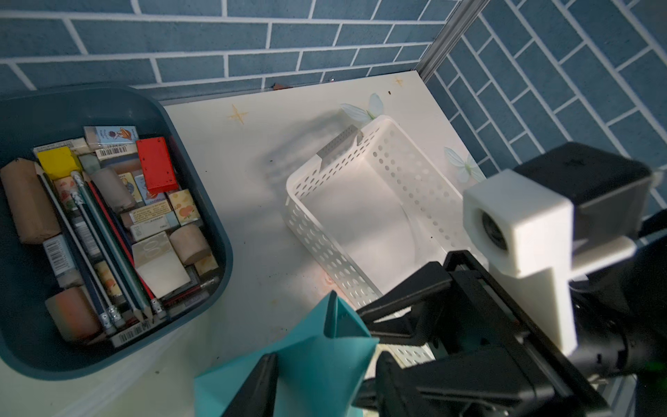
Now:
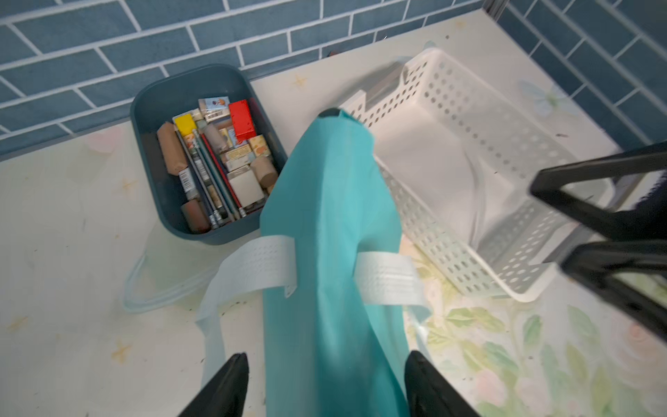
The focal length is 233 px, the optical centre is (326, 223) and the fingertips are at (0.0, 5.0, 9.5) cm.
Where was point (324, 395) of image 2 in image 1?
out of view
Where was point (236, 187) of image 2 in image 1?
[147, 274]
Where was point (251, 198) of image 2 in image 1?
[172, 285]
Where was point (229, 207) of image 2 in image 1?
[133, 299]
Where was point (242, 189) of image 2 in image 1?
[157, 277]
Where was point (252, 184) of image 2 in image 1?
[173, 267]
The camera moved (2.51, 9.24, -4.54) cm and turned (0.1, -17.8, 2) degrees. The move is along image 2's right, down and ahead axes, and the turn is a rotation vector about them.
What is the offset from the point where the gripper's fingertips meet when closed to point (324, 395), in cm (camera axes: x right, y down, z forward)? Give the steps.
Same point in image 1: out of view, so can't triangulate
Estimated depth ≈ 7.9 cm
Right of the camera ≈ 0.0 cm
Down from the camera ≈ 5.5 cm
From the fingertips = (right, down, depth) - fingertips = (0.0, 5.5, 7.9) - (0.0, 5.0, 9.5) = (0.0, 0.5, -1.6) cm
Would the fingertips close on that exact spot? yes
